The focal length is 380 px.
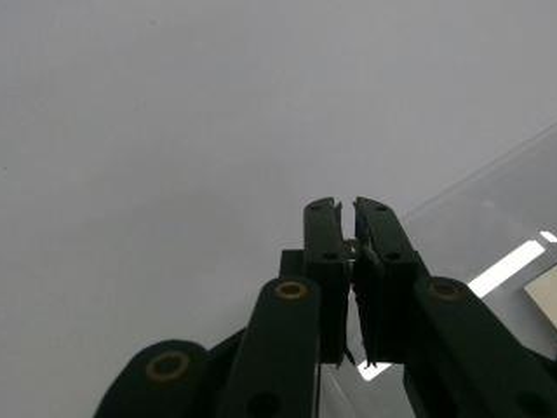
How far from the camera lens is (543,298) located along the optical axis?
15.0 cm

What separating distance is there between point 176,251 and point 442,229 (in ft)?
0.363

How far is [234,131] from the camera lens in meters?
0.167

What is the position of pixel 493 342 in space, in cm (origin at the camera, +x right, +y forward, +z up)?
(3.4, 5.7, -2.1)

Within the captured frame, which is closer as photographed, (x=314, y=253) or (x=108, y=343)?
(x=314, y=253)

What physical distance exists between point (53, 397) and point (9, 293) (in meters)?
0.041

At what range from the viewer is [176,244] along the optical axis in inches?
5.97

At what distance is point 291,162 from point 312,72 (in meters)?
0.048

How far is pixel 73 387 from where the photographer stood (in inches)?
5.33

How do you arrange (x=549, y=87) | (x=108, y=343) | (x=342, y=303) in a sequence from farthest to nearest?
(x=549, y=87) > (x=108, y=343) > (x=342, y=303)

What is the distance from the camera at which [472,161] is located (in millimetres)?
168

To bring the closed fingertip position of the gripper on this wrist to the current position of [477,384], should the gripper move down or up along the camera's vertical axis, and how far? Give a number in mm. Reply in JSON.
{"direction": "down", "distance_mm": 16}

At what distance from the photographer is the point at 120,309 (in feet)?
0.471

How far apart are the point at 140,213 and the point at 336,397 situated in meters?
0.101

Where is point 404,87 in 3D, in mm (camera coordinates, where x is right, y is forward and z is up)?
(61, 178, 58)

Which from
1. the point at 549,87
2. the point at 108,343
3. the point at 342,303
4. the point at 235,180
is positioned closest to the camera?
the point at 342,303

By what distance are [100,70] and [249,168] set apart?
8.1cm

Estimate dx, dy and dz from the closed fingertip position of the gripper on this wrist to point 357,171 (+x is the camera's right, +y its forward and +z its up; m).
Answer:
(0.017, 0.052, 0.024)

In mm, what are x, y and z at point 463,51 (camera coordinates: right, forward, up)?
(95, 186, 81)

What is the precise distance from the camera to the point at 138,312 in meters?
0.143

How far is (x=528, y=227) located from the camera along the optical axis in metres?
0.159

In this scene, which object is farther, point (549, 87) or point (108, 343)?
point (549, 87)

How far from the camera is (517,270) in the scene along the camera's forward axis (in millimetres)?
153

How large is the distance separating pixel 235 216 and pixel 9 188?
0.292ft

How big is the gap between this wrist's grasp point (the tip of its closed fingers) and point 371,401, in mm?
60

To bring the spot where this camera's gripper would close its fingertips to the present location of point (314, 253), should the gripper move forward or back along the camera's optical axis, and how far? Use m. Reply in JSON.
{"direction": "back", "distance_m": 0.030}

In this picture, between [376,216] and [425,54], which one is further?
[425,54]
